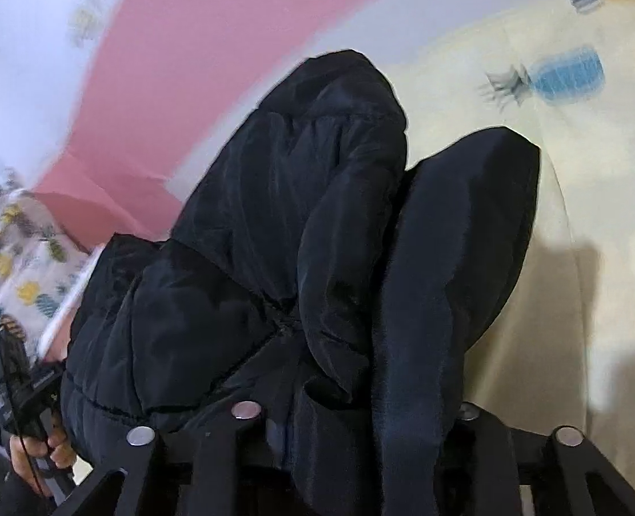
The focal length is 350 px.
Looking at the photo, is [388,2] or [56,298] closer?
[388,2]

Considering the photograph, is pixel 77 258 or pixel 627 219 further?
pixel 77 258

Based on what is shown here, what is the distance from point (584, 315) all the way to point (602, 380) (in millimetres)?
44

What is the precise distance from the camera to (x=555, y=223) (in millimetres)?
216

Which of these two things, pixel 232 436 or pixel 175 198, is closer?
pixel 232 436

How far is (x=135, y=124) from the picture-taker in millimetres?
903

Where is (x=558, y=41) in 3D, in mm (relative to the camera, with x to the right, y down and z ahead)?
(317, -297, 326)

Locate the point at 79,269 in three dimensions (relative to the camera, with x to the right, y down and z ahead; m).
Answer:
(-0.729, 0.035, 0.898)

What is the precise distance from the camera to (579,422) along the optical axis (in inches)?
5.17

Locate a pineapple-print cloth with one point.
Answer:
[18,261]

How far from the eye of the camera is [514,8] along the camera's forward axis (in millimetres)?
430

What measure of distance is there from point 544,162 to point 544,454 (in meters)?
0.272

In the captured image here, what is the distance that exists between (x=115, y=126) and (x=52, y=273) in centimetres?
48.3

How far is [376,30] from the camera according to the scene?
1.871ft

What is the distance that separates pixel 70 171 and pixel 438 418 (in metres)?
1.503

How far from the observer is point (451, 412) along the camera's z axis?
0.073 meters

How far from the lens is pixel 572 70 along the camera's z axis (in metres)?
0.283

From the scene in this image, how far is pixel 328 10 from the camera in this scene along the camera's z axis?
0.562m
